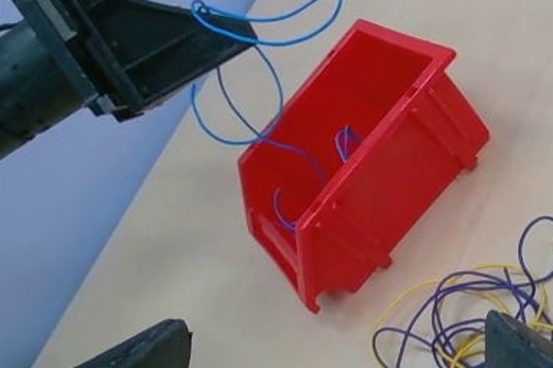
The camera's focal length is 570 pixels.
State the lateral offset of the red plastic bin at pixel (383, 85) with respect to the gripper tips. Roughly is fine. Right by 3 centimeters.
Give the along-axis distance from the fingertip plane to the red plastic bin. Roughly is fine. 31 centimeters.
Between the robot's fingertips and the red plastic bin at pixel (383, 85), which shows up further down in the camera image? The robot's fingertips.
